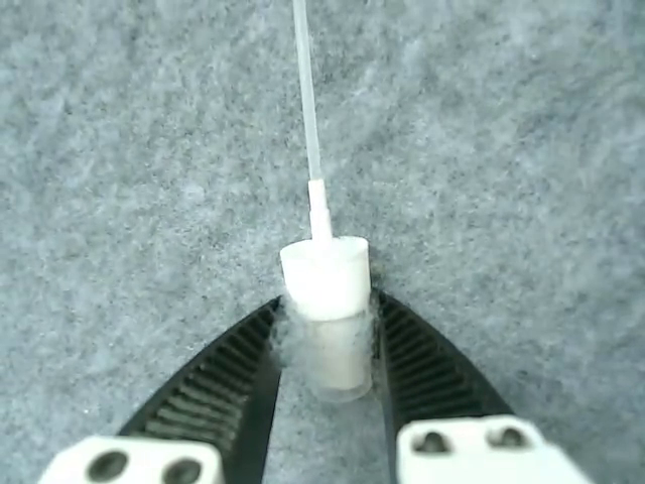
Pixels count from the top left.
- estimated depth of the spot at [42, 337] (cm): 15.3
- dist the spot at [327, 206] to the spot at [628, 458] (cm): 10.7
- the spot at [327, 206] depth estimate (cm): 12.1
